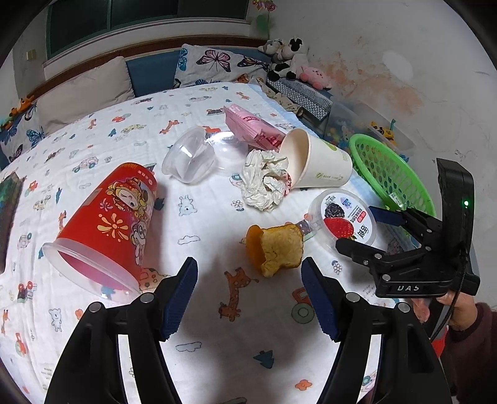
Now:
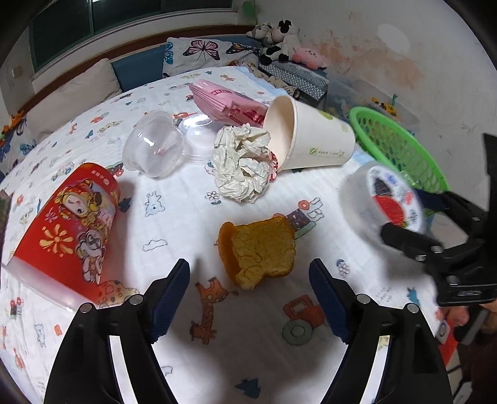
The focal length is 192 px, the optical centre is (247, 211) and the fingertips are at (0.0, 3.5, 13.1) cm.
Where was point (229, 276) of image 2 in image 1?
[254, 266]
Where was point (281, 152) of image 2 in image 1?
[292, 172]
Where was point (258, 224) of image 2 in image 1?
[276, 228]
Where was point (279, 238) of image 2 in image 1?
[291, 240]
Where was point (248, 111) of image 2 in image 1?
[270, 137]
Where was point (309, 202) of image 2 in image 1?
[312, 215]
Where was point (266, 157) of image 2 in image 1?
[283, 177]
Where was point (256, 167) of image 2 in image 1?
[277, 184]
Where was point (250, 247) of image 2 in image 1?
[268, 246]
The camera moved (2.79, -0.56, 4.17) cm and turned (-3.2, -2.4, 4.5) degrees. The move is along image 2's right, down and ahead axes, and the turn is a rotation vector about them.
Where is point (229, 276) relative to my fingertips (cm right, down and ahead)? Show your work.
In image 1: (254, 266)
Lens distortion: small
Corrected for the turn = (254, 266) rotated by (3.2, 2.4, -4.5) degrees = (266, 254)
Shift in x = 266 − 229 = 37 px
Pixels from centre = 266 − 247 = 19 px
Depth = (focal length × move right − pixels from centre × move ahead) / shift = (192 × 2.79 − 19 × 4.17) / 37 = (535.68 − 79.23) / 37 = 456.45 / 37 = 12.3 cm
Right of the camera ≈ -1.3 cm
Down from the camera ≈ 4.4 cm
Offset = (right, down, depth) − fingertips = (-1.3, 4.4, 12.3) − (0.0, 3.5, 13.1) = (-1.3, 0.9, -0.8) cm
Would the fingertips close on that exact spot? yes
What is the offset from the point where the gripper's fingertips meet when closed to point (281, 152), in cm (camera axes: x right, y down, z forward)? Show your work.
In image 1: (292, 172)
Lens distortion: small
Corrected for the turn = (292, 172) rotated by (3.2, 2.4, -4.5) degrees = (298, 156)
Shift in x = 298 − 281 = 17 px
Pixels from centre = 298 − 247 = 51 px
Depth = (focal length × move right − pixels from centre × move ahead) / shift = (192 × 2.79 − 51 × 4.17) / 17 = (535.68 − 212.67) / 17 = 323.01 / 17 = 19.0 cm
Right of the camera ≈ 3.5 cm
Down from the camera ≈ -6.1 cm
Offset = (right, down, depth) − fingertips = (3.5, -6.1, 19.0) − (0.0, 3.5, 13.1) = (3.5, -9.6, 5.9) cm
Would the fingertips close on that exact spot? no
